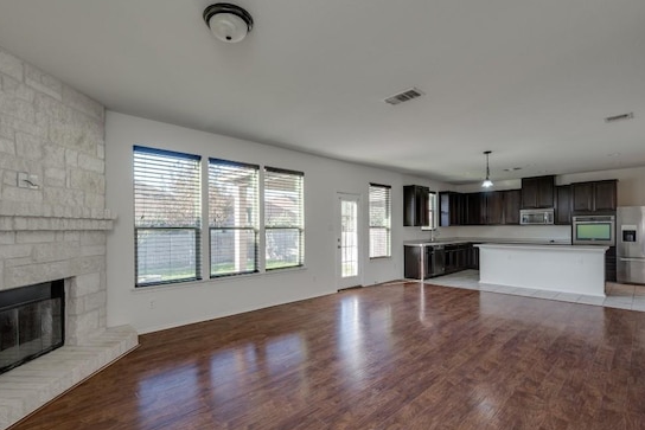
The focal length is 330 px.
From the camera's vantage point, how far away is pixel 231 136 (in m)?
4.89

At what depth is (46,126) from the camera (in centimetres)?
291

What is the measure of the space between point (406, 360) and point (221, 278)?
2778 mm

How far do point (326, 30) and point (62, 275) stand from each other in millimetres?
3267

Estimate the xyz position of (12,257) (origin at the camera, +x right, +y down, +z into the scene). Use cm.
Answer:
(-256, 35, 257)

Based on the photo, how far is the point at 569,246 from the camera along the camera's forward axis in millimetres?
6651

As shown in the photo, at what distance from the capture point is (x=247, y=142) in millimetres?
5116

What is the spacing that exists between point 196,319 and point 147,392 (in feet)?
6.19

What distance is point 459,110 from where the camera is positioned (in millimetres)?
3945

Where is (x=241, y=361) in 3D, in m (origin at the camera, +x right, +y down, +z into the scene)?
(-0.83, 1.49, 3.23)

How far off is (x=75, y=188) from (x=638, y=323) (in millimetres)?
7138

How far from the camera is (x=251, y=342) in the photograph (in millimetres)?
3751

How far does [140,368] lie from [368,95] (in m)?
3.54

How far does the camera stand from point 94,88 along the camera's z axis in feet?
10.5

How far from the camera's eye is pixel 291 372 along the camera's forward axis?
3.01 meters

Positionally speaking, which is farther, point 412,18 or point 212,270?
point 212,270

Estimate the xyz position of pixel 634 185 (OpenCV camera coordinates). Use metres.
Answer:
(7.33, -0.68, 8.05)

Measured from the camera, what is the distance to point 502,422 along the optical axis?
2287 millimetres

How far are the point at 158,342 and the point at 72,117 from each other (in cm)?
259

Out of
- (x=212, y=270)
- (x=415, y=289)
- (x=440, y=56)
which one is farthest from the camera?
(x=415, y=289)

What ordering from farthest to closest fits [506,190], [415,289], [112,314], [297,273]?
[506,190]
[415,289]
[297,273]
[112,314]

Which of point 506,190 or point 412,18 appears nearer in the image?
point 412,18

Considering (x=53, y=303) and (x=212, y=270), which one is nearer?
(x=53, y=303)
